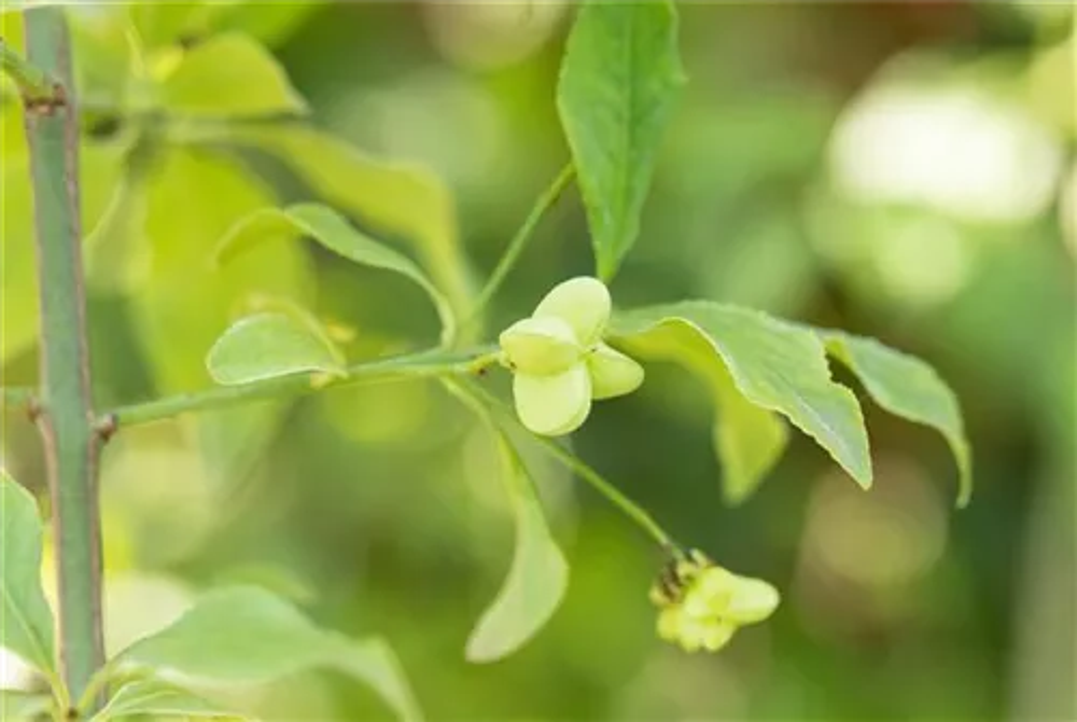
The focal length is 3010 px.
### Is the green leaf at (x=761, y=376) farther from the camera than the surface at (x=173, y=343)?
no

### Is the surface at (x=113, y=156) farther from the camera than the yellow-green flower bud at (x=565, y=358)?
yes

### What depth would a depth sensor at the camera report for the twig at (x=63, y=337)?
273 millimeters

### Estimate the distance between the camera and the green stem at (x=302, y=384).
267 millimeters

